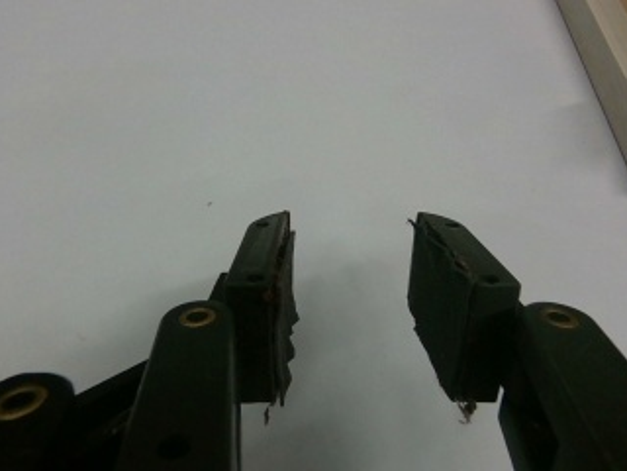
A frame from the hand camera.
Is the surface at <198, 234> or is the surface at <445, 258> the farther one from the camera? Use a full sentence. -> In terms of distance to the camera, between the surface at <198, 234> and the surface at <445, 258> the larger belongs to the surface at <198, 234>.
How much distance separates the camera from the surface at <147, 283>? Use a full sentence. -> From the viewpoint of this photo, the surface at <147, 283> is 151 millimetres away.
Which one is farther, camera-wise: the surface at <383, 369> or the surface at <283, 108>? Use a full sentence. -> Of the surface at <383, 369> and the surface at <283, 108>, the one farther from the camera is the surface at <283, 108>.
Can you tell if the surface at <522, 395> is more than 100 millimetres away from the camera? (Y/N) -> N.
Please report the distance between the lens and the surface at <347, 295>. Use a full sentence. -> From the viewpoint of this photo, the surface at <347, 295> is 155 millimetres away.
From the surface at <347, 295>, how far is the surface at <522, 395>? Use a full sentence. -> The Euclidean distance from the surface at <347, 295> to the surface at <522, 395> measures 87 millimetres.
